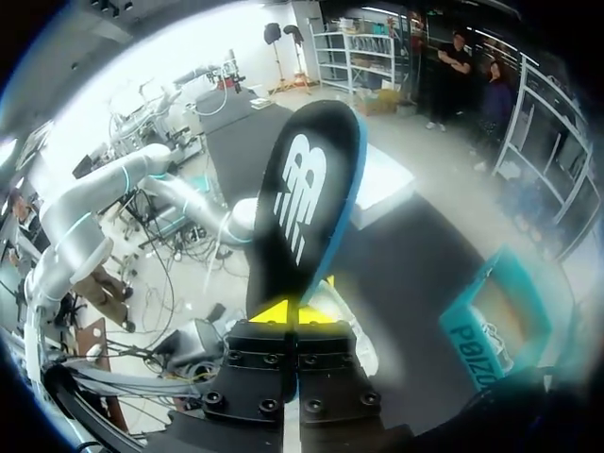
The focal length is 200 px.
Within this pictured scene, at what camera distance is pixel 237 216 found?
546 mm

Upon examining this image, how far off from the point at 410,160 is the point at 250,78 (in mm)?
3745

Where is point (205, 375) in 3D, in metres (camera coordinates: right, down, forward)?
(-0.531, 0.858, 0.843)

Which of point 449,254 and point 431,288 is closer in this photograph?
point 431,288

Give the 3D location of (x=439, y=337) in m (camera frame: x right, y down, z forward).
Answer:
(0.404, 0.306, 0.389)

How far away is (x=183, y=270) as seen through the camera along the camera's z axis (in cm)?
159.5

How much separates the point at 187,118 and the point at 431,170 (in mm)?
4314

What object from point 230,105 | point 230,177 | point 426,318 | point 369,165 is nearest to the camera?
point 426,318

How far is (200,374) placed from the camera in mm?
847

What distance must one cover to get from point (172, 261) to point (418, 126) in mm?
3786

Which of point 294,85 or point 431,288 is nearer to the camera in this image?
point 431,288

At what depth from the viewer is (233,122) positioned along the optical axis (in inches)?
57.67

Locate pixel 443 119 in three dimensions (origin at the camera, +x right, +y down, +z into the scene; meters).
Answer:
(2.630, -1.953, 2.424)

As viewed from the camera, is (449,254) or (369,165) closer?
(449,254)

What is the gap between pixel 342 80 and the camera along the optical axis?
148.58 inches

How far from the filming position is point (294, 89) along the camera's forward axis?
162.97 inches

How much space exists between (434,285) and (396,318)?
0.535 feet

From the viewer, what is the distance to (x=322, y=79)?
3.963 metres

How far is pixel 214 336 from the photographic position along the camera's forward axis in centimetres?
105.2

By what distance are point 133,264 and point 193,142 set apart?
2.355m

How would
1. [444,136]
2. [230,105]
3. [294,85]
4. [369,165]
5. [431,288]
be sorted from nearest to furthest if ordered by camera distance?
1. [431,288]
2. [369,165]
3. [230,105]
4. [444,136]
5. [294,85]

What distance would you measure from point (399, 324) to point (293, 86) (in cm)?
530.8

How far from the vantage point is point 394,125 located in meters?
2.498
